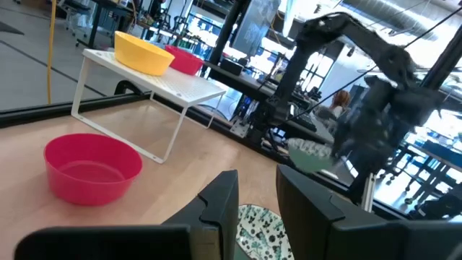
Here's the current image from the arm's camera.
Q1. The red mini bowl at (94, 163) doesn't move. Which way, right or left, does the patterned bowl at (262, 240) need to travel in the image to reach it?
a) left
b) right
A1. a

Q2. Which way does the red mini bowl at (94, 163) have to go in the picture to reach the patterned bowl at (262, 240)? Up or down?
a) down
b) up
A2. a

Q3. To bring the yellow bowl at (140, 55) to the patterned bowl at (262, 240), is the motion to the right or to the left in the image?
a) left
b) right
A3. b

